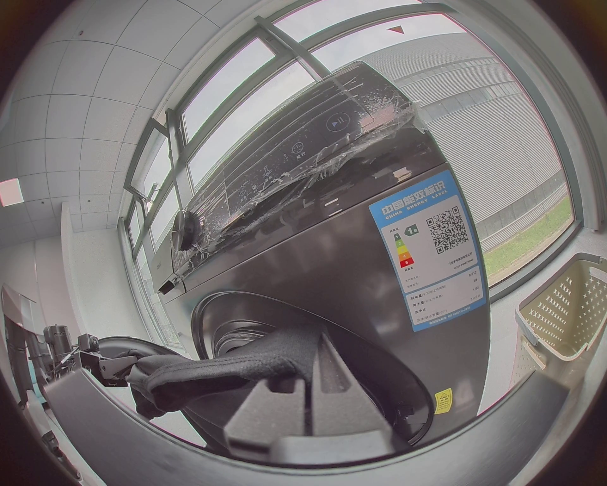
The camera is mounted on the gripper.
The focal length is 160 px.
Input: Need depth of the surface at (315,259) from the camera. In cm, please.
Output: Maybe 13.6 cm.
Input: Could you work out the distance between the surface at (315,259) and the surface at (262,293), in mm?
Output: About 76 mm.
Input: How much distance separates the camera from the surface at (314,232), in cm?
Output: Looks like 13.2 cm.
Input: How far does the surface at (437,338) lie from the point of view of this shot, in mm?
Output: About 101 mm.
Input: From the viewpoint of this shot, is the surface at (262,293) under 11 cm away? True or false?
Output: false
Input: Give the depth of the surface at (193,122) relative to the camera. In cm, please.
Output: Roughly 125.9 cm from the viewpoint.
